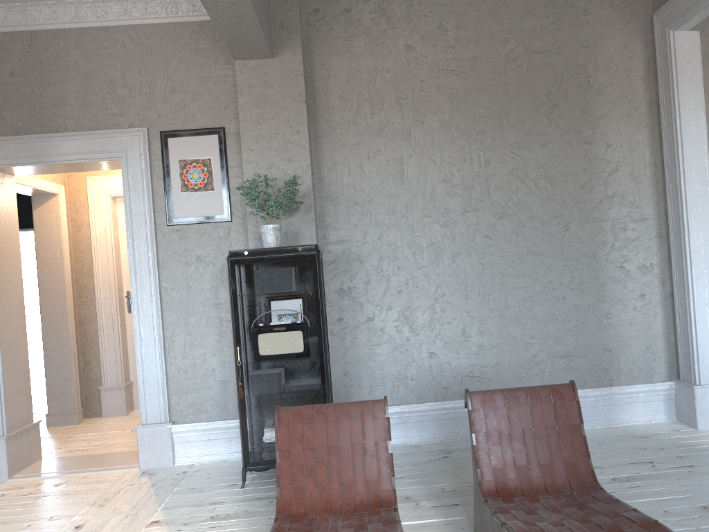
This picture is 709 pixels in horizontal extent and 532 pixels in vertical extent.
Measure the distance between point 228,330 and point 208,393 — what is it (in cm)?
47

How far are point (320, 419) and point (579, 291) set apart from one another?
2.55 metres

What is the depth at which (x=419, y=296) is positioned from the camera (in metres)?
4.45

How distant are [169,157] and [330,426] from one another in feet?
8.45

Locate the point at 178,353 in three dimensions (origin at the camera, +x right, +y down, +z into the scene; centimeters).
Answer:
(-145, 62, 437)

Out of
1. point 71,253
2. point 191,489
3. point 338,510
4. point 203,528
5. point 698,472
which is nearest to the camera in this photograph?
point 338,510

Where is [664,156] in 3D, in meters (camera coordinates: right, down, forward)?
(2.06, -0.80, 4.45)

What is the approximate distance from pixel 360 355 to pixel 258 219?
3.96ft

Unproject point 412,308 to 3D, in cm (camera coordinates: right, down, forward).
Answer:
(23, 31, 445)

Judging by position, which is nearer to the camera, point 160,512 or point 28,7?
point 160,512

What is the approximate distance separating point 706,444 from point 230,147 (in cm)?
376

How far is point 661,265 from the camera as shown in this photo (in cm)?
454

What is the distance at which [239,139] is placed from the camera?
14.4ft

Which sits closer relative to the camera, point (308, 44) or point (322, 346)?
point (322, 346)

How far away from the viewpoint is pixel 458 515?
3.13m

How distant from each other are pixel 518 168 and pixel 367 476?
269cm

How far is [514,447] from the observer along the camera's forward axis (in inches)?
105

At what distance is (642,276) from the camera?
4.53 meters

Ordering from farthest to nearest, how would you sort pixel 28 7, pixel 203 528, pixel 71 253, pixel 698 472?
1. pixel 71 253
2. pixel 28 7
3. pixel 698 472
4. pixel 203 528

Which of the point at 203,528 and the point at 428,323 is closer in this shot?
the point at 203,528

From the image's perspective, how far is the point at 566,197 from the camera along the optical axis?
4.50 m

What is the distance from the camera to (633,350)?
4525 mm

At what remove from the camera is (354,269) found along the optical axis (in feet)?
14.5
